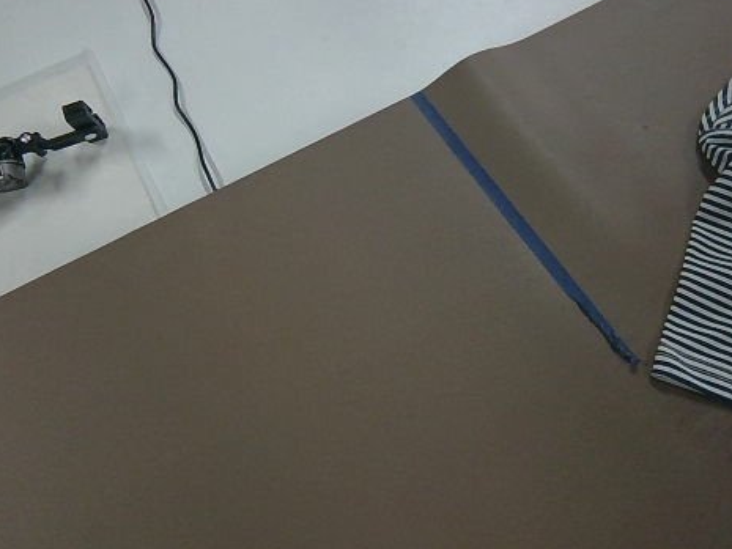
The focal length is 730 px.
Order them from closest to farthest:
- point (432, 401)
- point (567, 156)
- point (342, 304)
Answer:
point (432, 401) → point (342, 304) → point (567, 156)

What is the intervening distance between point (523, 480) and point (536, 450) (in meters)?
0.019

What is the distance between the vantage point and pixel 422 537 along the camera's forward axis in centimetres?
41.2

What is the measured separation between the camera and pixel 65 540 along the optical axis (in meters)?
0.424

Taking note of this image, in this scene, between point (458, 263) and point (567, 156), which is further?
point (567, 156)

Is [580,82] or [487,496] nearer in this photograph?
[487,496]

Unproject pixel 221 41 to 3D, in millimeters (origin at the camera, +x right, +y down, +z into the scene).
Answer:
(-147, -237, 735)

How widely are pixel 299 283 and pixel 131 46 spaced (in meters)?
0.402

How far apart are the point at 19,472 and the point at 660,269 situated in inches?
16.50

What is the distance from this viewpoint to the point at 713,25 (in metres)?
0.562

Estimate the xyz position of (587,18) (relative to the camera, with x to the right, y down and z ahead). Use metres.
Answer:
(0.173, -0.201, 0.573)

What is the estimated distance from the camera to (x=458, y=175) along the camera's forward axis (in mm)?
516

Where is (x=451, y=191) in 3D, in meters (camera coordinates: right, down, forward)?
(0.059, -0.058, 0.510)

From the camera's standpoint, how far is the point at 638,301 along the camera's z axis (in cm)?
46.5

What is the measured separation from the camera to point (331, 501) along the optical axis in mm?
424

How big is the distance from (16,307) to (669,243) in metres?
0.439

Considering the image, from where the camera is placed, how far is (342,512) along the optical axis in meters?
0.421

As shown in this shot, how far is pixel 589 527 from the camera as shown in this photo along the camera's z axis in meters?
0.408

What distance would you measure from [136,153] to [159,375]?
0.288 metres

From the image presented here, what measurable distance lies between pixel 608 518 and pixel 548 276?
0.491 ft

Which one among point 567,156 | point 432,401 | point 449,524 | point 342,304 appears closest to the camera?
point 449,524

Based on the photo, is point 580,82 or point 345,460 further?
point 580,82

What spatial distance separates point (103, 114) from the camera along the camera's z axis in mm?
701
